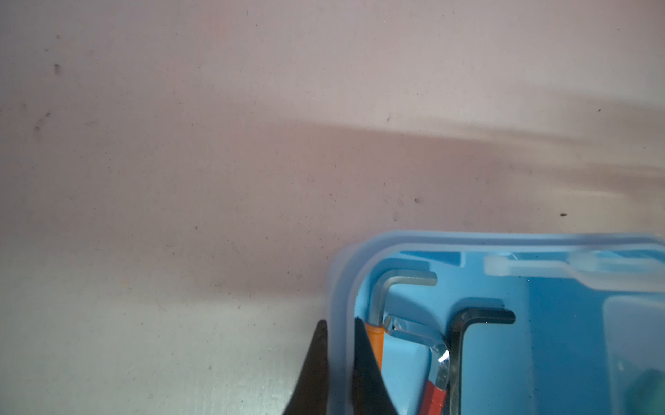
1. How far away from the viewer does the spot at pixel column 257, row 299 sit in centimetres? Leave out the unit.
13.5
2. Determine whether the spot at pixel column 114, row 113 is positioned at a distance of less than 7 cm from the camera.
no
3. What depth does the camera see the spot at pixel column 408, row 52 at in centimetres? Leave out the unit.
16.8
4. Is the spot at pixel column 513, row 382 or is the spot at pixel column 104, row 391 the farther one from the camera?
spot at pixel column 513, row 382
